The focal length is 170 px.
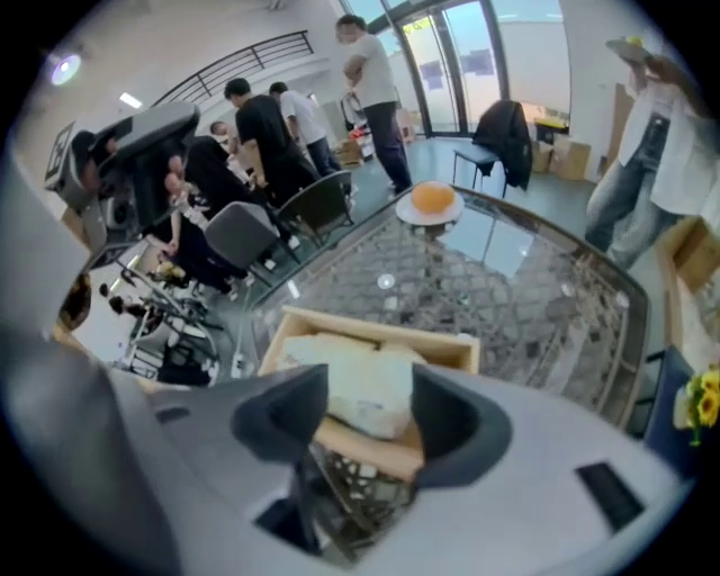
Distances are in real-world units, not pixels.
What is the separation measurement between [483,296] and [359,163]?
11.961 feet

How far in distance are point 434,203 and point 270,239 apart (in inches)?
46.63

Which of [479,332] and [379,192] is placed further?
[379,192]

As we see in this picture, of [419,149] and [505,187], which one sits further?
[419,149]

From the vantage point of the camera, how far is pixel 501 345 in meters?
0.19

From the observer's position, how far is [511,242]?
258mm

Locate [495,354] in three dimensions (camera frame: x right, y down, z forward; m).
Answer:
(0.179, 0.101, 0.188)

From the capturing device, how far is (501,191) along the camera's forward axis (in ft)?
4.01

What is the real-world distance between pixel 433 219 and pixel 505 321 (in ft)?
0.78

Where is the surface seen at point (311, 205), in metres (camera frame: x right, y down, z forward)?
(-0.298, -0.421, 0.851)

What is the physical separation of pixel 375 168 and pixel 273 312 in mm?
3052

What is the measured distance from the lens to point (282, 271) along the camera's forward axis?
1.67 m

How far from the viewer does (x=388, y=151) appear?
131.9cm

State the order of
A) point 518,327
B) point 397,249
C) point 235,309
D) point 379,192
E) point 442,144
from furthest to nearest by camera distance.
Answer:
point 442,144 → point 379,192 → point 235,309 → point 397,249 → point 518,327

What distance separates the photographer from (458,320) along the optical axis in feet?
0.77

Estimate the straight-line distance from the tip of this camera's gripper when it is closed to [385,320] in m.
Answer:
0.17

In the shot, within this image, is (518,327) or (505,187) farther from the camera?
(505,187)

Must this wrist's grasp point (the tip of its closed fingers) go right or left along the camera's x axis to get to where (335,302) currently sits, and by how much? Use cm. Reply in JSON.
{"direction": "left", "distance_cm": 5.2}

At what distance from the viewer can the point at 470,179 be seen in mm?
1489

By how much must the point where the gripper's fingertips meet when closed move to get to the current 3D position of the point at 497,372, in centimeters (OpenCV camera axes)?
(18.4, 6.9, 6.9)

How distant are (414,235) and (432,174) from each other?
203.9 centimetres

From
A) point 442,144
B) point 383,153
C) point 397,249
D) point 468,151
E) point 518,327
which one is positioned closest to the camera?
point 518,327

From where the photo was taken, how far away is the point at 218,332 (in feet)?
5.16

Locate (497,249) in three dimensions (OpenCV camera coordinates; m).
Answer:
(0.246, -0.061, 0.264)

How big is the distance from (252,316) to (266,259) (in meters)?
1.65

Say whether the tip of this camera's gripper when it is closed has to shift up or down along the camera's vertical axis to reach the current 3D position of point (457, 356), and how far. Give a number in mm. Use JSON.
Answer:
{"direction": "down", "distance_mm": 23}

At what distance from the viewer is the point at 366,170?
266.2cm
